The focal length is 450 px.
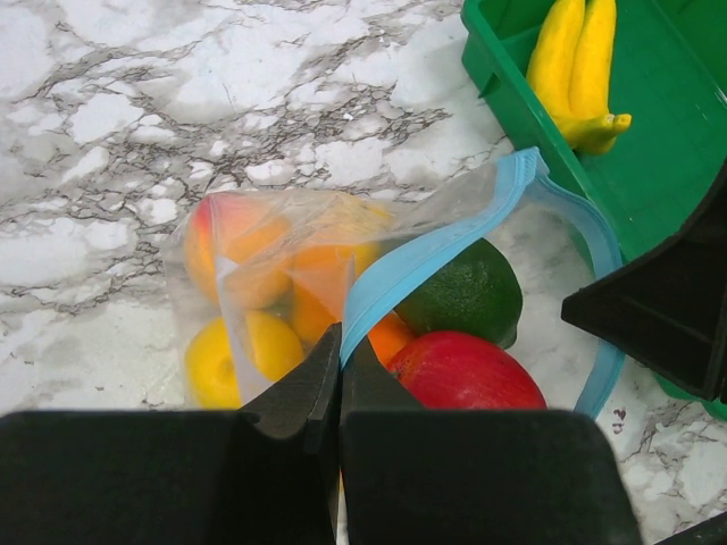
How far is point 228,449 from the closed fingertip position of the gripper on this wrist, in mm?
115

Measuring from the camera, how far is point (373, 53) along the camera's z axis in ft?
1.315

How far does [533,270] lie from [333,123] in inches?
8.26

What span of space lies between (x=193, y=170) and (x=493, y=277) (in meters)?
0.261

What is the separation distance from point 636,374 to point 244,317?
30.9 centimetres

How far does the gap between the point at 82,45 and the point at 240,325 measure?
30.2 cm

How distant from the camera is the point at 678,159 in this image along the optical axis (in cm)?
40.2

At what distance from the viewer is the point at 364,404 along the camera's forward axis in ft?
0.267

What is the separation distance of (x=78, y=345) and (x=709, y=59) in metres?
0.605

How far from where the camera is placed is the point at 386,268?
4.92 inches

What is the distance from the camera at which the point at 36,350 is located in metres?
0.319

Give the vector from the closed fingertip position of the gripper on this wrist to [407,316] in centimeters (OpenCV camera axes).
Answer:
(2.8, 0.1, 8.3)

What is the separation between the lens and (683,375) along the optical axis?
0.178m

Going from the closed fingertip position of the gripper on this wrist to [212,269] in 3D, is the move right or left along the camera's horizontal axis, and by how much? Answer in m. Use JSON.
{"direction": "left", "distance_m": 0.094}

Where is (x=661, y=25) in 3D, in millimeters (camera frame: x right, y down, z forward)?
(291, -249, 435)

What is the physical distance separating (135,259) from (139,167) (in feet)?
0.253

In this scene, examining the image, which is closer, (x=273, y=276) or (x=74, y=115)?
(x=273, y=276)

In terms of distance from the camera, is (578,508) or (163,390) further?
(163,390)

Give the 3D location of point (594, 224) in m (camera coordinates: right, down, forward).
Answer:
(0.103, -0.024, 0.201)

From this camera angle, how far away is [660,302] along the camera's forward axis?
7.31 inches

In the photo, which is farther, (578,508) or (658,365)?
(658,365)

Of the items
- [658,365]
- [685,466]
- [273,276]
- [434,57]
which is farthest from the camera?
[434,57]

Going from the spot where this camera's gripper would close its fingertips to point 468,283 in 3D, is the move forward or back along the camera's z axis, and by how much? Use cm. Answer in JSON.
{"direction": "forward", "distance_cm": 6.9}

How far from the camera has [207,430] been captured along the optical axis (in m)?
0.032

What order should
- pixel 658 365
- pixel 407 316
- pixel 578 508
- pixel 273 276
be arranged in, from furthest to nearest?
1. pixel 273 276
2. pixel 407 316
3. pixel 658 365
4. pixel 578 508

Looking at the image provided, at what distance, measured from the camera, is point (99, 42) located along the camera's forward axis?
0.379m

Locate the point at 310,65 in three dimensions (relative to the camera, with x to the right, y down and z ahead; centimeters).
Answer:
(-5.0, -18.9, 39.2)
